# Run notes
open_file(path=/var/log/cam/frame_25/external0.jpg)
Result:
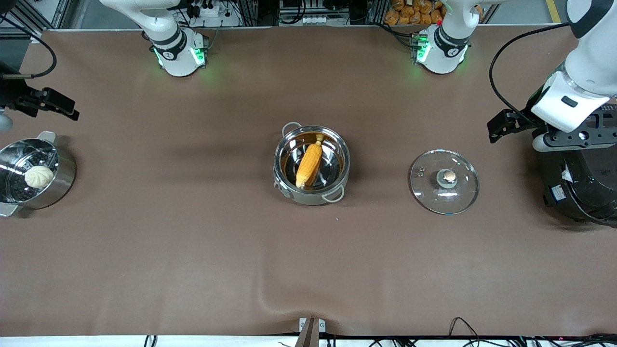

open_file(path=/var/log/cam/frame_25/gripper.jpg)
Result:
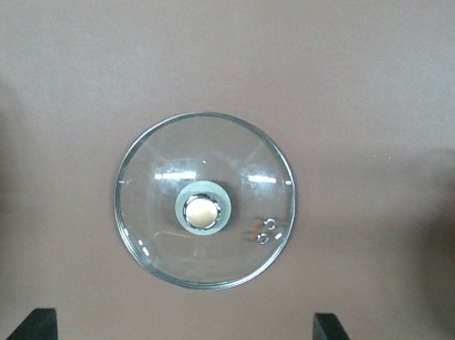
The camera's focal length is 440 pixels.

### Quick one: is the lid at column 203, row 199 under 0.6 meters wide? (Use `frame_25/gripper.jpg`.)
Yep.

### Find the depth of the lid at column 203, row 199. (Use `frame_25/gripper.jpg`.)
Around 0.522 meters.

